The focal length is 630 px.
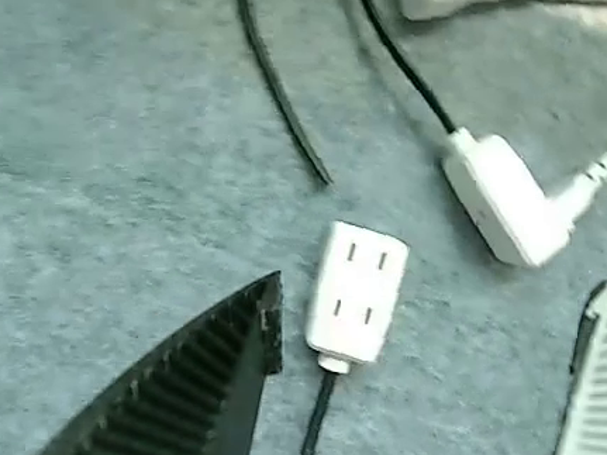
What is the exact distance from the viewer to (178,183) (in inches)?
9.92

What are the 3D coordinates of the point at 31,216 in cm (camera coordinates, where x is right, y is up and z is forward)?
(-10.5, 0.4, 24.8)

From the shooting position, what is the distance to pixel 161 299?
0.833 feet

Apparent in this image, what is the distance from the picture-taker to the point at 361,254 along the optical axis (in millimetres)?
237

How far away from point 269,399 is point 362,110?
0.12 meters

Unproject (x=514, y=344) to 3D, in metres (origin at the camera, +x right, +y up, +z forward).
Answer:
(0.089, -0.049, 0.267)

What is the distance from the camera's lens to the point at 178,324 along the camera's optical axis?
255 millimetres

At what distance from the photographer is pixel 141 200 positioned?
9.89 inches

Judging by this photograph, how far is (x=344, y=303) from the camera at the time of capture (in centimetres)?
23.9

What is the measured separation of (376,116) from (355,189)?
0.03 m

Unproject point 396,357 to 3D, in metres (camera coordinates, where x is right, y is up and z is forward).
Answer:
(0.038, -0.053, 0.263)

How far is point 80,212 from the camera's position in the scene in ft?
0.82

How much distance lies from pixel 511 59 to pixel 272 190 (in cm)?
11.3

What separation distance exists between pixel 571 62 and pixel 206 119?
153 mm

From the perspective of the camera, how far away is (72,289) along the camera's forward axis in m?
0.25

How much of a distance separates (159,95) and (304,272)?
91mm

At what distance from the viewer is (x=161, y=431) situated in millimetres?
91

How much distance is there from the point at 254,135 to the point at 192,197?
35 millimetres
